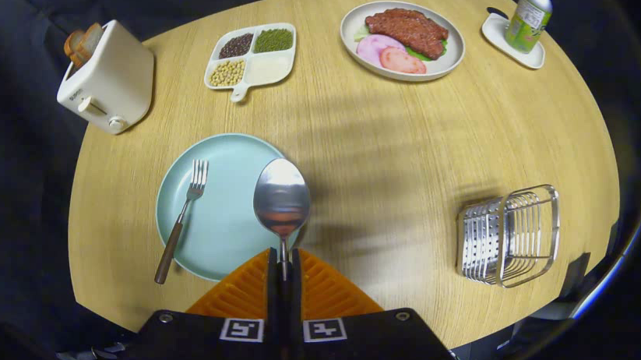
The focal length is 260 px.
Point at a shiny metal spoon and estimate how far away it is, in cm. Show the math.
Position in the image: (283, 204)
Edge pixels: (264, 226), (309, 207)
Size in the image = √((309 − 264)² + (226 − 207)²) = 49 px
True size ≈ 3.0 cm
Distance from the camera = focal length × true size / size in the image = 260 × 3.0 / 49 = 15.9 cm
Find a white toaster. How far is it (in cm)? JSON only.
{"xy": [107, 78], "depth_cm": 33.1}
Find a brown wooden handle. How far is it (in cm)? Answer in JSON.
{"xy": [181, 218], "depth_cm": 30.8}
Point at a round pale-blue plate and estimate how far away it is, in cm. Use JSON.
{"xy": [224, 233], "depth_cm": 30.7}
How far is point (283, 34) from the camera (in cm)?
42.6
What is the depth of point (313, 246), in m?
0.279
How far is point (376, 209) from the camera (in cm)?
27.8
